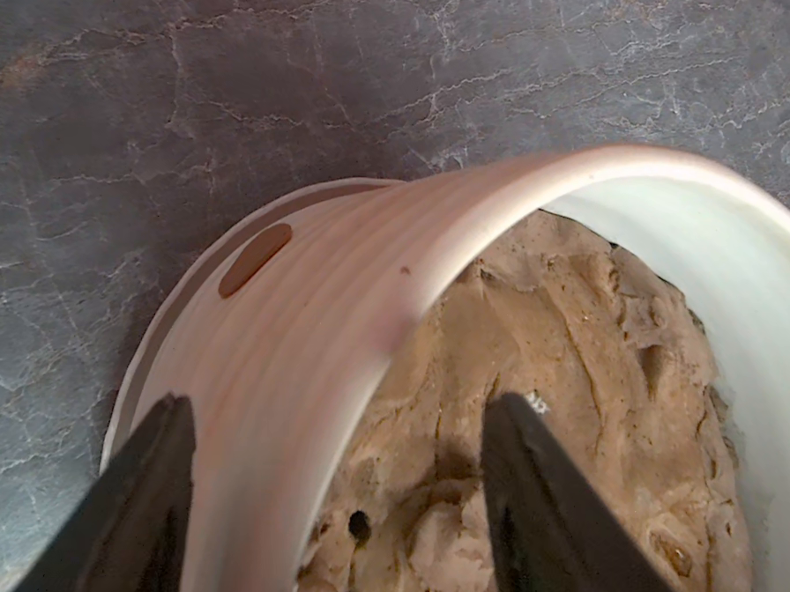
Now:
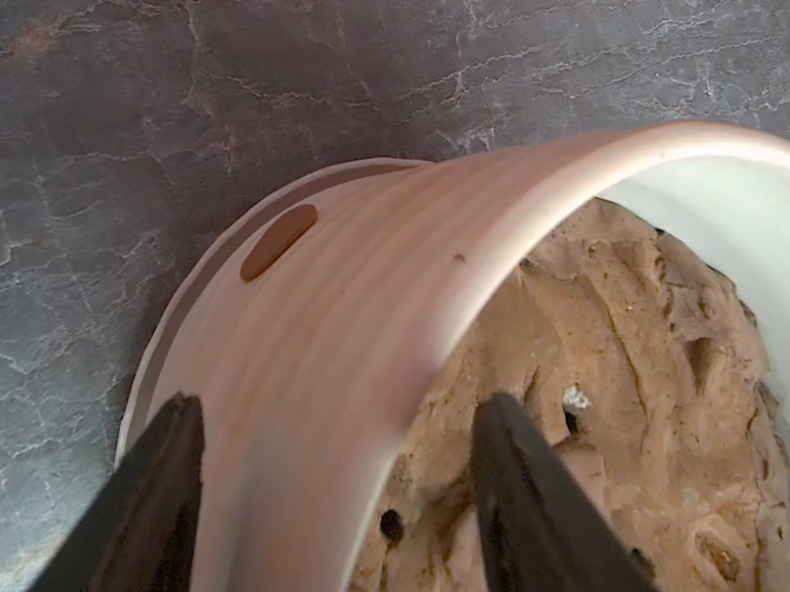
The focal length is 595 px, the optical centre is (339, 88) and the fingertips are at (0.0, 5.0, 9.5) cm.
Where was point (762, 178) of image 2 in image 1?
[694, 195]
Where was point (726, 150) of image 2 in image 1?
[653, 170]
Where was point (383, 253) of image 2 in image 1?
[342, 268]
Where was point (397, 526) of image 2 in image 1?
[365, 526]
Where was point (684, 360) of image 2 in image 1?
[637, 367]
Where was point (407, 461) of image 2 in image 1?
[374, 464]
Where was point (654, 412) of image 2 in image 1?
[608, 416]
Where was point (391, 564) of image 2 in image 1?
[359, 562]
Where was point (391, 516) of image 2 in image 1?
[359, 517]
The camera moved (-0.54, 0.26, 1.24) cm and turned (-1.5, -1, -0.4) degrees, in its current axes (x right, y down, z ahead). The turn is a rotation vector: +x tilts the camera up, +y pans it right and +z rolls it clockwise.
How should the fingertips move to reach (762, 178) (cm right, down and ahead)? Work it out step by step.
In image 1: (694, 195)
Lens distortion: small
With the camera's turn undone = (694, 195) rotated by (1.5, 1, 0.4) degrees = (706, 183)
Shift in x = 706 - 762 = -56 px
Pixels from centre = 706 - 339 = 367 px
Depth = (focal length * move right - pixels from centre * move ahead) / shift = (595 * (-0.54) - 367 * 1.24) / (-56) = (-321.3 - 455.08) / (-56) = -776.38 / (-56) = 13.9 cm
Right of the camera = (x - centre x) * depth / focal length = (762 - 339) * 13.9 / 595 = 9.9 cm
Down from the camera = (y - centre y) * depth / focal length = (178 - 88) * 13.9 / 595 = 2.1 cm
Offset = (right, down, depth) - fingertips = (9.9, 2.1, 13.9) - (0.0, 5.0, 9.5) = (9.9, -2.9, 4.4) cm
Between the fingers? no
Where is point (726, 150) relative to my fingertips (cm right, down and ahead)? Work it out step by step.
In image 1: (653, 170)
Lens distortion: small
With the camera's turn undone = (653, 170) rotated by (1.5, 1, 0.4) degrees = (665, 157)
Shift in x = 665 - 726 = -61 px
Pixels from centre = 665 - 339 = 326 px
Depth = (focal length * move right - pixels from centre * move ahead) / shift = (595 * (-0.54) - 326 * 1.24) / (-61) = (-321.3 - 404.24) / (-61) = -725.54 / (-61) = 11.9 cm
Right of the camera = (x - centre x) * depth / focal length = (726 - 339) * 11.9 / 595 = 7.7 cm
Down from the camera = (y - centre y) * depth / focal length = (150 - 88) * 11.9 / 595 = 1.2 cm
Offset = (right, down, depth) - fingertips = (7.7, 1.2, 11.9) - (0.0, 5.0, 9.5) = (7.7, -3.8, 2.4) cm
Between the fingers? no
